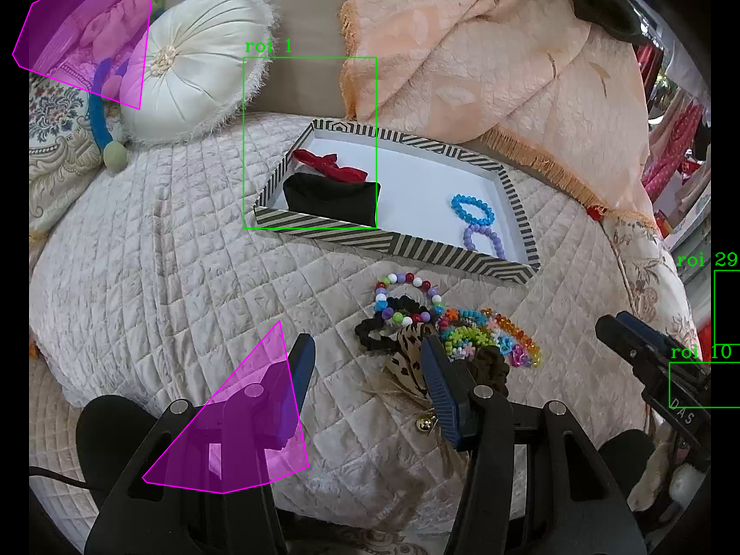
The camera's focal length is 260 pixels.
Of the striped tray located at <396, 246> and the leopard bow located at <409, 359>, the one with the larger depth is the striped tray.
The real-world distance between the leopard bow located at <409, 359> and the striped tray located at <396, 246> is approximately 119mm.
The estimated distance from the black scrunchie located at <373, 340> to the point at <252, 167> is 308mm.
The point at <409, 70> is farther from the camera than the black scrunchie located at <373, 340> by 148mm.
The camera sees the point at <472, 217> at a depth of 325mm.
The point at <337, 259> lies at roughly 269mm from the camera.
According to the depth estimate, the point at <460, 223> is 327mm from the camera.
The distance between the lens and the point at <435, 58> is 347mm.
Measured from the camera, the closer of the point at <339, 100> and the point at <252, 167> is the point at <252, 167>.
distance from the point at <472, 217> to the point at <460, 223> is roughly 19mm
